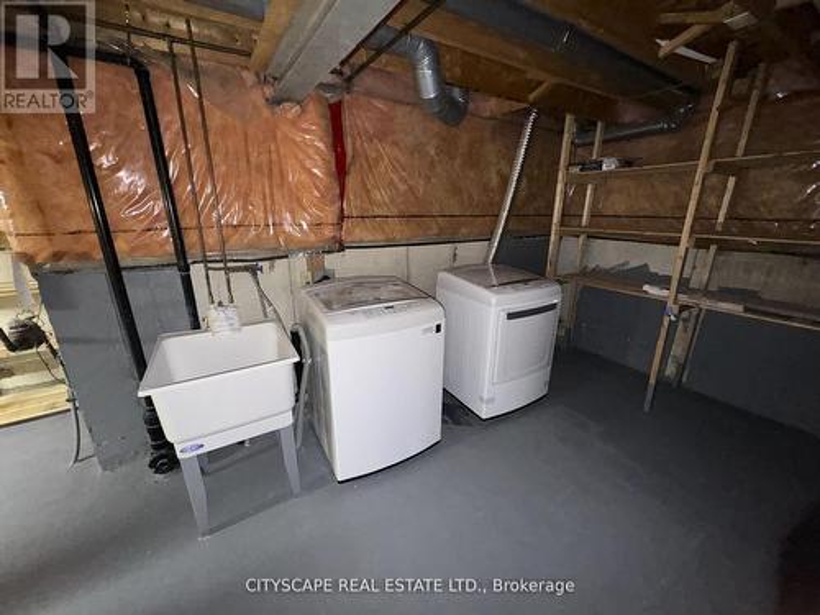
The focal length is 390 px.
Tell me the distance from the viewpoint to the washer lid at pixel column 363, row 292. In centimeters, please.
193 centimetres
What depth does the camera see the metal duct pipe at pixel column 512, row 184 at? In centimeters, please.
265 centimetres
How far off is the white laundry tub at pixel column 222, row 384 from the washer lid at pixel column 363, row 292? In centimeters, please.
77 centimetres
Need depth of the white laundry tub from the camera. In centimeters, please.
141 centimetres
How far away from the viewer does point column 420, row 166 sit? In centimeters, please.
238 centimetres
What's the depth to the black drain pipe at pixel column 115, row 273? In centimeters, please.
168 centimetres
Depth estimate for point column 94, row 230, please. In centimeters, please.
167 centimetres
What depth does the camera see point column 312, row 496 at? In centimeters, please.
180 centimetres
